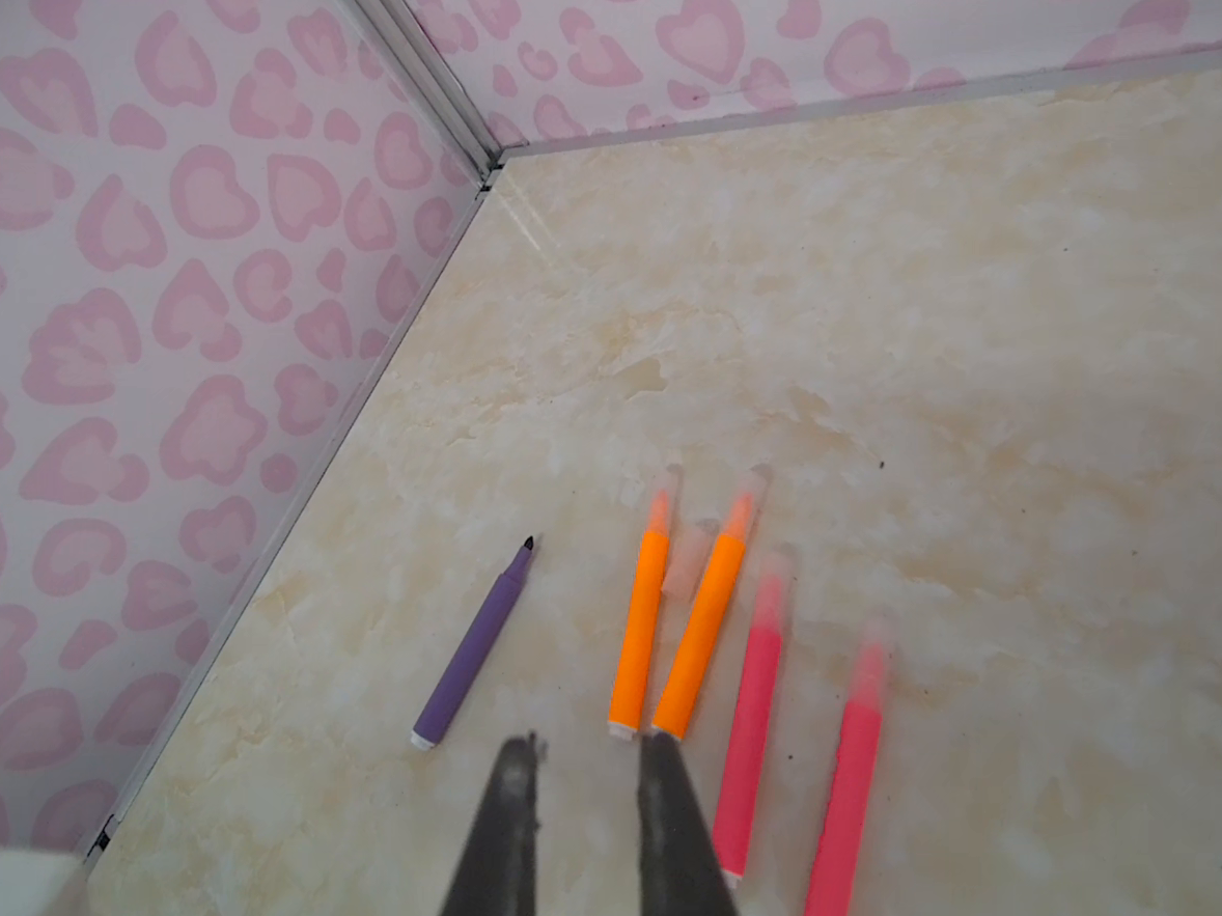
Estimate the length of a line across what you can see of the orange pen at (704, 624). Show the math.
Actual span ≈ 13.5 cm
Edge pixels: (667, 731), (760, 466)
Span in the image = √((760 - 667)² + (731 - 466)²) = 281 px
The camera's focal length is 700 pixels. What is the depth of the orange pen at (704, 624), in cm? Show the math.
Distance from the camera = focal length × actual span / span in the image = 700 × 13.5 / 281 = 33.6 cm
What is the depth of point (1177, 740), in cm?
24.7
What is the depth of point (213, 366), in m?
0.592
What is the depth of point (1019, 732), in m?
0.270
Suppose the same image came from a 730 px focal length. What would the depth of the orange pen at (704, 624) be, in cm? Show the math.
Distance from the camera = focal length × actual span / span in the image = 730 × 13.5 / 281 = 35.1 cm
